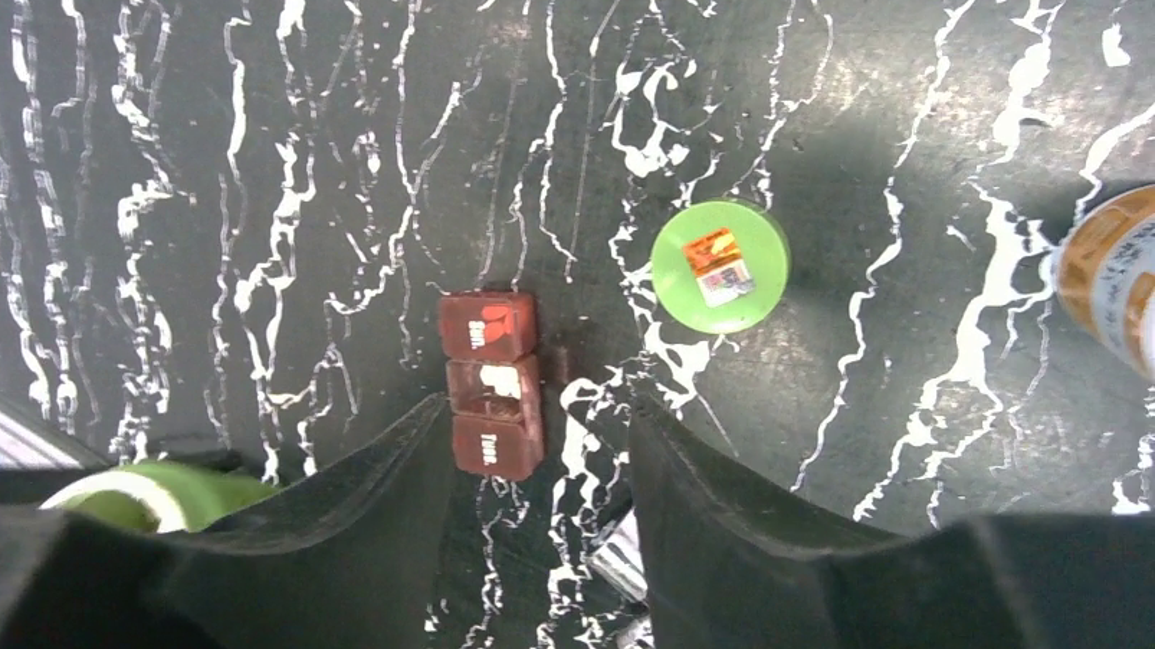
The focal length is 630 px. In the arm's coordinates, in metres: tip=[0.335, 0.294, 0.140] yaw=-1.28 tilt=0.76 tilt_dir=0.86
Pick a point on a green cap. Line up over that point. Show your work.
Green cap: at (725, 310)
Going straight down, the gripper lands at: (662, 315)
Offset right in the picture ~ 0.023 m
Offset up in the picture ~ 0.005 m
Picture right, in the arm's axes = (cos(yaw), sin(yaw)) = (cos(-1.28), sin(-1.28)) = (0.287, -0.958)
Picture up, in the arm's axes = (-sin(yaw), cos(yaw)) = (0.958, 0.287)
Move = offset right * picture right + offset up * picture up = 0.023 * (0.287, -0.958) + 0.005 * (0.958, 0.287) = (0.011, -0.021) m
New position = tip + move = (0.335, 0.294) + (0.011, -0.021) = (0.346, 0.273) m
Distance to move = sqrt(0.011**2 + (-0.021)**2) = 0.024 m
Lined up before the move (within 0.02 m)? 0.024 >= 0.02, so no
